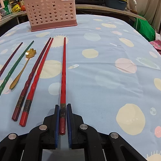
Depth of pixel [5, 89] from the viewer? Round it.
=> That's 14 centimetres.
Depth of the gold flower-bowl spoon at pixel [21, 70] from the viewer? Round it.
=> That's 17 centimetres.
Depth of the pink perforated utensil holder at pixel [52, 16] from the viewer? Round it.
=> That's 30 centimetres.
